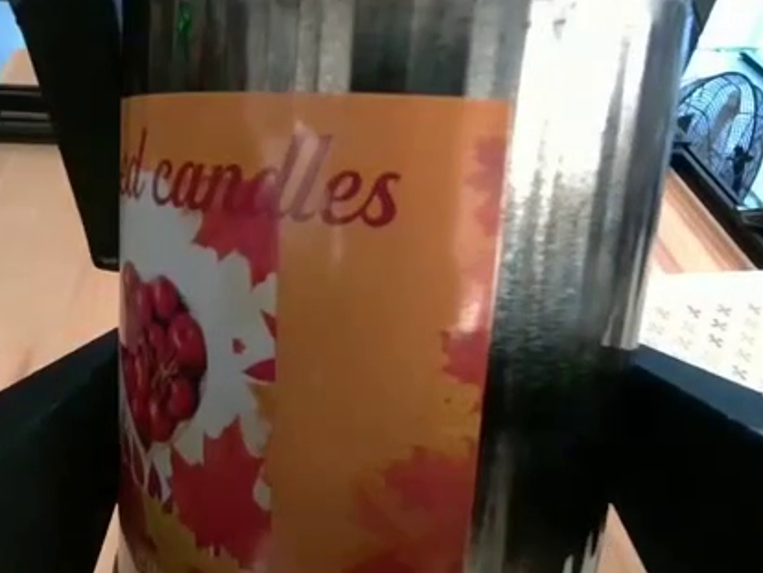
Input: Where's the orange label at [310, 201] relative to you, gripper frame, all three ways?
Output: The move is 1.0 centimeters left, 3.9 centimeters up and 4.1 centimeters back.
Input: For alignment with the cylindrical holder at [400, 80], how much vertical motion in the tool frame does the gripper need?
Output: You need 5.1 centimeters up.
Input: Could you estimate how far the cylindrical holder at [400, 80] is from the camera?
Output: The depth is 5.4 centimeters.
